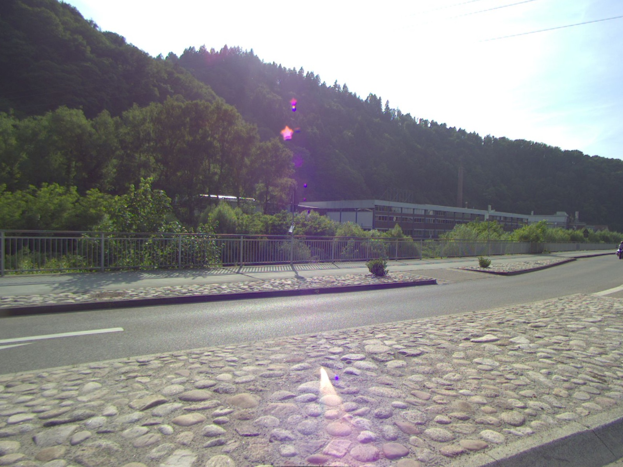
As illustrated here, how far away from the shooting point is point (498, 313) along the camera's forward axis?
641 centimetres

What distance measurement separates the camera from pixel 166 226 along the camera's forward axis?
14154 mm

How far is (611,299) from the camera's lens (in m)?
8.07

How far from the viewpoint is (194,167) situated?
7497 centimetres

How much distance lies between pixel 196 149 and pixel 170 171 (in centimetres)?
669

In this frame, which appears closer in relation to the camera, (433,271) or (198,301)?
(198,301)

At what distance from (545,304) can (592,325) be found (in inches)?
74.3

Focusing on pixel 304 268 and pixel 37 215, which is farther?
pixel 37 215

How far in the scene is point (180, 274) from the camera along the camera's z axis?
11327 mm

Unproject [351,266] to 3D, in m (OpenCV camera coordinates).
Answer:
(1.61, 1.27, 15.36)

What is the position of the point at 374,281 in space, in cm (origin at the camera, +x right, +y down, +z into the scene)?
(194, 143, 1177)

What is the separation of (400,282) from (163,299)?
715cm

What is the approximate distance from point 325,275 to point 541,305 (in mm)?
6050

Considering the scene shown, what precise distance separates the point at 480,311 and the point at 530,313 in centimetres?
76

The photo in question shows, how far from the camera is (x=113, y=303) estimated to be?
7.92 meters

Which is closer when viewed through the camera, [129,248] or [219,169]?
[129,248]

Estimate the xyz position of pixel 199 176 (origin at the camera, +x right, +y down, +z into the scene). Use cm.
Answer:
(-2211, -1082, 7539)

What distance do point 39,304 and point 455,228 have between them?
7590cm

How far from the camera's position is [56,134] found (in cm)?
6522

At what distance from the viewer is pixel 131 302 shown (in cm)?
803

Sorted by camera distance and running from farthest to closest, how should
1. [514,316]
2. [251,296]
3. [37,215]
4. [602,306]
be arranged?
1. [37,215]
2. [251,296]
3. [602,306]
4. [514,316]

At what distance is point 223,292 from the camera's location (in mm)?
9169

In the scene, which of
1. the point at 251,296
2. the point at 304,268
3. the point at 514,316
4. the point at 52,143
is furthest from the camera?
the point at 52,143
